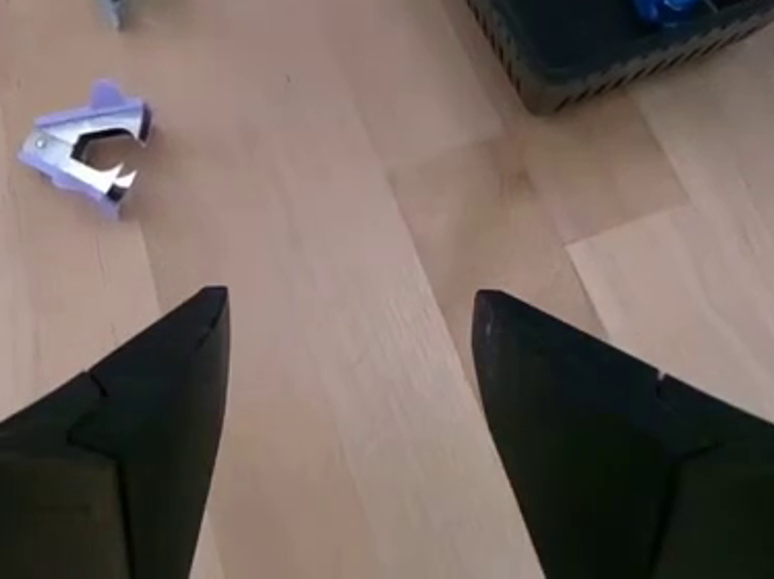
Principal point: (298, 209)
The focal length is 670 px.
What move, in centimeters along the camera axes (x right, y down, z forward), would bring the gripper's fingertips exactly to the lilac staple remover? -9.3, -4.2, 14.8
